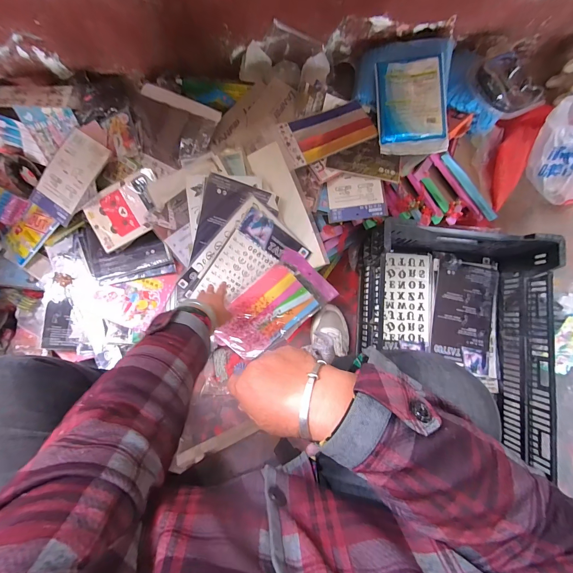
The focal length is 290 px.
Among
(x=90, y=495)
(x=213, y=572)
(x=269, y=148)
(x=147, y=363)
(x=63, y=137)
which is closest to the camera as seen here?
(x=213, y=572)

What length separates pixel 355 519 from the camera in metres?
0.232

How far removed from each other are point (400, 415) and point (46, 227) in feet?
2.595

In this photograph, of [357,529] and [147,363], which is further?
[147,363]

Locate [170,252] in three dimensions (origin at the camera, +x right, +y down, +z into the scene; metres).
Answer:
(-0.269, -0.078, 0.672)

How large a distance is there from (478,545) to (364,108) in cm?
76.8

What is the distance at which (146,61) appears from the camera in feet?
2.194

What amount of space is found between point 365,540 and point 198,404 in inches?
22.38

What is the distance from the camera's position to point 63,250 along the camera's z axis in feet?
2.165

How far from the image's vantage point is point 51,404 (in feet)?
1.021

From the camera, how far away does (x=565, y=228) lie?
865mm

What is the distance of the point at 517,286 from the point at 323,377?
2.453 feet

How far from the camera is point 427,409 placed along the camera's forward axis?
230 millimetres

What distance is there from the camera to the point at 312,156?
0.636m

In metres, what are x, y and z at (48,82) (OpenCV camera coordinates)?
(-0.539, -0.462, 0.657)

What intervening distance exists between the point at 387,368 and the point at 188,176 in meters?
0.534

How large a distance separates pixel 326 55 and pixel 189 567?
0.913 meters

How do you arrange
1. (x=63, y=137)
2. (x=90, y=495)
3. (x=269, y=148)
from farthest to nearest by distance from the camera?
(x=63, y=137)
(x=269, y=148)
(x=90, y=495)

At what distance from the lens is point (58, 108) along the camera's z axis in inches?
24.54

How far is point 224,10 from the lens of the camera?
576 mm

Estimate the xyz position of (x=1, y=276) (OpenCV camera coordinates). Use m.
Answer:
(-0.679, -0.025, 0.692)

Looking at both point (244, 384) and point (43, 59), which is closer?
point (244, 384)

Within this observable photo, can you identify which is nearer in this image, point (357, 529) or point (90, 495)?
point (90, 495)
